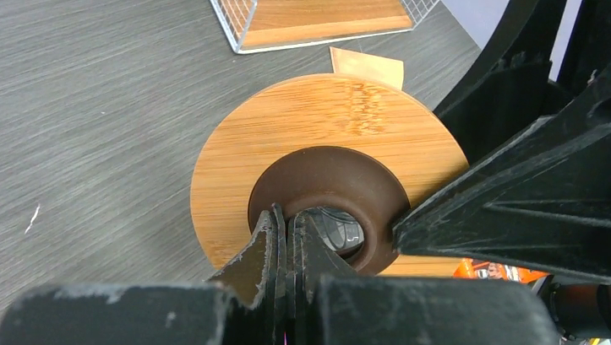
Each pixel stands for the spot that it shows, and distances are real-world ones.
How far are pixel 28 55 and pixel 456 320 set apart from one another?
0.427 m

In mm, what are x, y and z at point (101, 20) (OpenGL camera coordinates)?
(-215, 160, -377)

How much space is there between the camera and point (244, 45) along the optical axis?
1.395 ft

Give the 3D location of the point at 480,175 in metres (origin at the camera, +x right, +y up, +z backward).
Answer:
(0.061, -0.001, -0.128)

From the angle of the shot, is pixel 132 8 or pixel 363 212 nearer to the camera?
pixel 363 212

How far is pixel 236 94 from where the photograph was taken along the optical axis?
0.408 metres

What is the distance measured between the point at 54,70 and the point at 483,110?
1.212 feet

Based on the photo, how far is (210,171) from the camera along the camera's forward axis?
145mm

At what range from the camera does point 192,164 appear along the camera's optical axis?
35.8 centimetres

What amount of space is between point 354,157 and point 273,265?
2.46 inches

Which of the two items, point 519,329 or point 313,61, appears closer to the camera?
point 519,329

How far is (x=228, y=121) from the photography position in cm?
13.8

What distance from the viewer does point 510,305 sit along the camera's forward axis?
33 millimetres

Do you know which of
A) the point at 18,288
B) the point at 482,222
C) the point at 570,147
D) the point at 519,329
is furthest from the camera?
the point at 18,288

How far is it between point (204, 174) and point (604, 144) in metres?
0.141

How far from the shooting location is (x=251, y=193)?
0.148 m

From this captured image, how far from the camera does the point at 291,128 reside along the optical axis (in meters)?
0.137

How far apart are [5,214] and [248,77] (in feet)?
0.873

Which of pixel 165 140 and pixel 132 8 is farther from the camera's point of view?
pixel 132 8

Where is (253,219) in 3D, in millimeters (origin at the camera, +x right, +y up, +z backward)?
(-21, -19, -148)

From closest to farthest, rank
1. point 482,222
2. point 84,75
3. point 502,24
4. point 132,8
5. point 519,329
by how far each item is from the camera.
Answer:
point 519,329 < point 482,222 < point 502,24 < point 84,75 < point 132,8

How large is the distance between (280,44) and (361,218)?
0.365 m

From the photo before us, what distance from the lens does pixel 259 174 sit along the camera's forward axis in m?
0.145
